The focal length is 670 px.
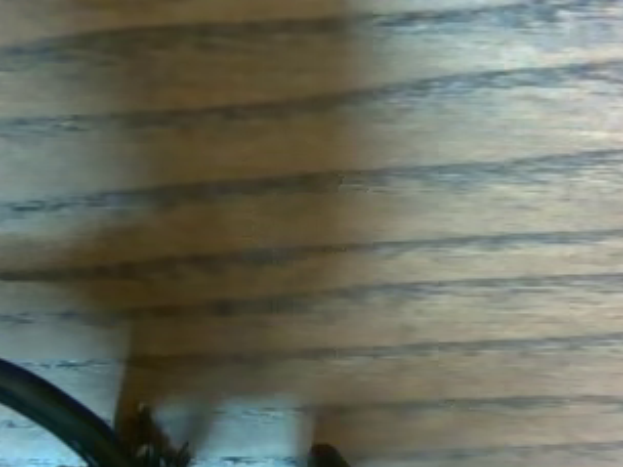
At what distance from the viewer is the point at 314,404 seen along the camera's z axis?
96 mm

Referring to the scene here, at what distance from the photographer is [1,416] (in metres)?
0.090

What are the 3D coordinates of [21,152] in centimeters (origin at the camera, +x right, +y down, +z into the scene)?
(-3.7, -1.0, 8.0)

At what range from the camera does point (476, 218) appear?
0.091 m

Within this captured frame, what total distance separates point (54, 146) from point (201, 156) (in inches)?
0.73

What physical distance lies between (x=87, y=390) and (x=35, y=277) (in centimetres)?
1.8

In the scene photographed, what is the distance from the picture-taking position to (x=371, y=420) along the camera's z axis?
9.8cm

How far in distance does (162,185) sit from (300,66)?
2.3 centimetres

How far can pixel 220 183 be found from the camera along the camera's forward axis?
0.278 feet

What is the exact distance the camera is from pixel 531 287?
3.73 inches

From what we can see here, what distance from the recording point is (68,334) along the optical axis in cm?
8.8

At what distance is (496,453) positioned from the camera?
102mm

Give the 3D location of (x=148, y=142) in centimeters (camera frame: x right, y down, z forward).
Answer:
(-2.1, -1.2, 8.2)

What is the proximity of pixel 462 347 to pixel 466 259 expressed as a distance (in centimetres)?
1.3

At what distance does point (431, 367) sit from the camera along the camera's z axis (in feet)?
0.316

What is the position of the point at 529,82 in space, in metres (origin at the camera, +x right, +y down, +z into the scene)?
(0.027, -0.019, 0.086)
